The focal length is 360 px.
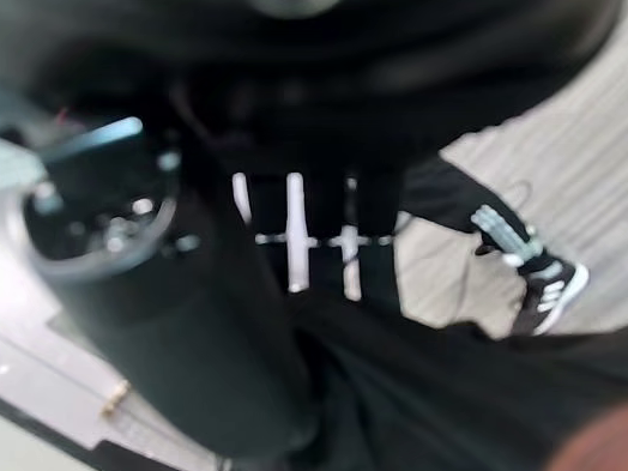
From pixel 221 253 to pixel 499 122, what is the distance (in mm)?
55

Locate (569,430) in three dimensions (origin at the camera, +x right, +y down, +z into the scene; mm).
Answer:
(66, 51, 90)

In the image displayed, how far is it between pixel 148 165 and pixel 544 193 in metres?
1.16

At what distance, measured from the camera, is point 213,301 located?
6.1cm

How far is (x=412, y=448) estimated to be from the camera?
9.0 centimetres

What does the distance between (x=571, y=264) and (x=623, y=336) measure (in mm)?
894

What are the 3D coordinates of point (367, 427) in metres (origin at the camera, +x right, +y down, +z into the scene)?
(0.014, 0.050, 0.091)

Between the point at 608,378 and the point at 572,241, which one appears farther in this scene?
the point at 572,241

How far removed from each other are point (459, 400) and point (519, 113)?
0.07m

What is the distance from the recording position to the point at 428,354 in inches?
3.81

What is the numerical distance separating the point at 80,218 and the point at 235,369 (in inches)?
1.47

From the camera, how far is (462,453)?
0.09 meters

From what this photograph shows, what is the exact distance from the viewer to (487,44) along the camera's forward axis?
0.06 m

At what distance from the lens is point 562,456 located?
0.09m

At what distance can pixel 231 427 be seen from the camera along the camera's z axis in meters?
0.08

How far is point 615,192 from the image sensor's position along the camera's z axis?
34.67 inches

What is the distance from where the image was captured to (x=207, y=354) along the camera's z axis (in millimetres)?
65

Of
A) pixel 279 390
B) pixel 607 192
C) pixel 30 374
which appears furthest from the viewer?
pixel 607 192

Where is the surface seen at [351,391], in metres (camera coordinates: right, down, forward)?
(0.010, 0.040, 0.091)

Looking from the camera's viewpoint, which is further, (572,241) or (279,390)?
(572,241)

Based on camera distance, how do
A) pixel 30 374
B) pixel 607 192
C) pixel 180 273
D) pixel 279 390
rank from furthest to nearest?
pixel 607 192
pixel 30 374
pixel 279 390
pixel 180 273

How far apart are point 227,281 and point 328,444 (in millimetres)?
56
